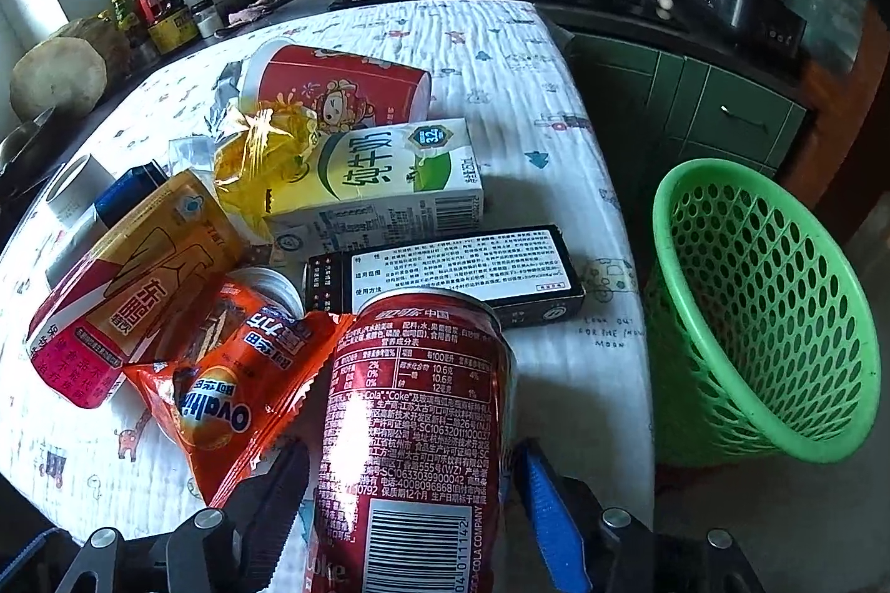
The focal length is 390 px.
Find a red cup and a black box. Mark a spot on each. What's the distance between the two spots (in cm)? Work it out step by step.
Red cup: pixel (340, 83), depth ≈ 19.6 cm
Black box: pixel (453, 277), depth ≈ 16.4 cm
Gap in the image plane ≈ 14.6 cm
Depth gap = 19.6 - 16.4 = 3.2 cm
Distance = √(gap in the image plane² + depth gap²) = √(14.6² + 3.2²) = 14.9 cm
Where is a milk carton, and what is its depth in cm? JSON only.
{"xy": [384, 183], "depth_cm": 16.5}
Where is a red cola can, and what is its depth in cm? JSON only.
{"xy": [415, 470], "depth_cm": 9.0}
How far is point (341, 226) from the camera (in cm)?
18.0
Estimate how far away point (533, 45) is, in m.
0.310
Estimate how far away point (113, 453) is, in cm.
17.1
